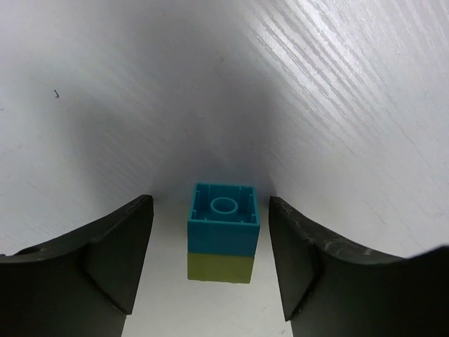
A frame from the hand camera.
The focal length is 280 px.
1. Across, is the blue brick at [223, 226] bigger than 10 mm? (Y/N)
Y
